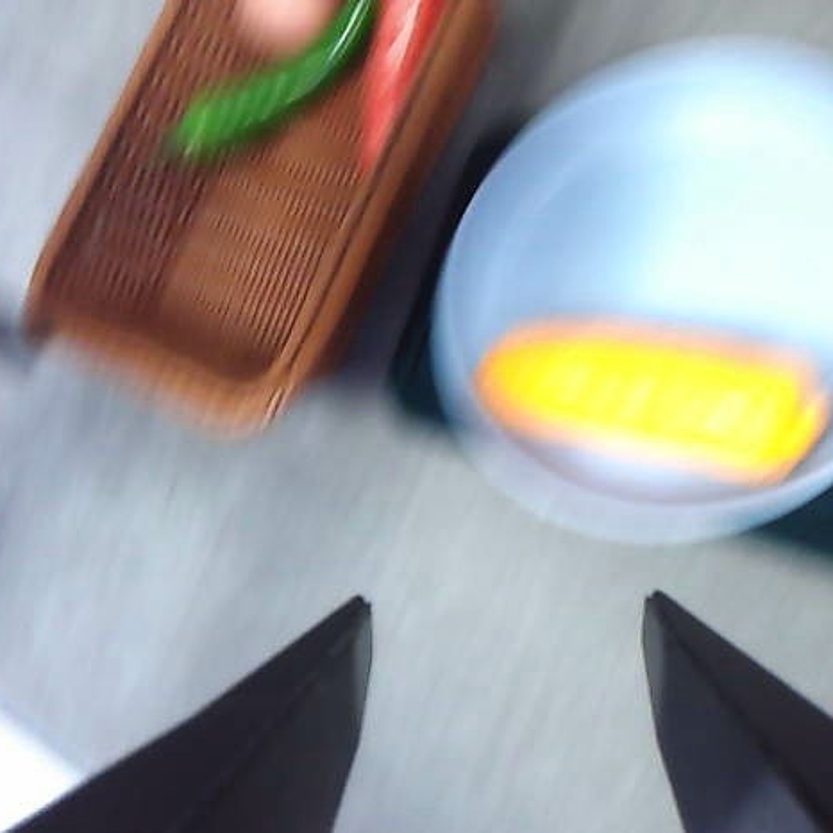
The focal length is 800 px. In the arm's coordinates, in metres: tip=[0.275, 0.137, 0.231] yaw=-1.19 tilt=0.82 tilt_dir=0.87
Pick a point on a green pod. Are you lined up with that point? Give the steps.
Green pod: at (261, 99)
Spot straight below the gripper: (753, 670)
Error right in the image ≈ -0.220 m
Error up in the image ≈ 0.293 m
Image right, in the arm's axes = (cos(yaw), sin(yaw)) = (cos(-1.19), sin(-1.19)) = (0.372, -0.928)
Image up, in the arm's axes = (-sin(yaw), cos(yaw)) = (0.928, 0.372)
Move = error right × image right + error up × image up = -0.220 × (0.372, -0.928) + 0.293 × (0.928, 0.372) = (0.190, 0.313) m
New position = tip + move = (0.275, 0.137) + (0.190, 0.313) = (0.465, 0.450) m
Distance to move = √(0.190² + 0.313²) = 0.366 m
Lined up (within 0.02 m)? 0.366 ≥ 0.02, so no
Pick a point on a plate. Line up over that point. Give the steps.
Plate: at (724, 161)
Spot straight below the gripper: (753, 670)
Error right in the image ≈ 0.010 m (measured parallel to the ground, though from here the point appears left of the landing spot)
Error up in the image ≈ 0.205 m
Image right, in the arm's axes = (cos(yaw), sin(yaw)) = (cos(-1.19), sin(-1.19)) = (0.372, -0.928)
Image up, in the arm's axes = (-sin(yaw), cos(yaw)) = (0.928, 0.372)
Move = error right × image right + error up × image up = 0.010 × (0.372, -0.928) + 0.205 × (0.928, 0.372) = (0.194, 0.067) m
New position = tip + move = (0.275, 0.137) + (0.194, 0.067) = (0.469, 0.204) m
Distance to move = √(0.194² + 0.067²) = 0.205 m
Lined up before the move (within 0.02 m)? 0.205 ≥ 0.02, so no
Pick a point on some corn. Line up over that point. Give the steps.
Corn: at (653, 403)
Spot straight below the gripper: (753, 670)
Error right in the image ≈ -0.018 m
Error up in the image ≈ 0.090 m
Image right, in the arm's axes = (cos(yaw), sin(yaw)) = (cos(-1.19), sin(-1.19)) = (0.372, -0.928)
Image up, in the arm's axes = (-sin(yaw), cos(yaw)) = (0.928, 0.372)
Move = error right × image right + error up × image up = -0.018 × (0.372, -0.928) + 0.090 × (0.928, 0.372) = (0.077, 0.050) m
New position = tip + move = (0.275, 0.137) + (0.077, 0.050) = (0.352, 0.187) m
Distance to move = √(0.077² + 0.050²) = 0.092 m
Lined up before the move (within 0.02 m)? 0.092 ≥ 0.02, so no
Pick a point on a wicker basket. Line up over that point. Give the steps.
Wicker basket: at (188, 233)
Spot straight below the gripper: (753, 670)
Error right in the image ≈ -0.282 m
Error up in the image ≈ 0.237 m
Image right, in the arm's axes = (cos(yaw), sin(yaw)) = (cos(-1.19), sin(-1.19)) = (0.372, -0.928)
Image up, in the arm's axes = (-sin(yaw), cos(yaw)) = (0.928, 0.372)
Move = error right × image right + error up × image up = -0.282 × (0.372, -0.928) + 0.237 × (0.928, 0.372) = (0.115, 0.350) m
New position = tip + move = (0.275, 0.137) + (0.115, 0.350) = (0.390, 0.487) m
Distance to move = √(0.115² + 0.350²) = 0.368 m
Lined up before the move (within 0.02 m)? 0.368 ≥ 0.02, so no
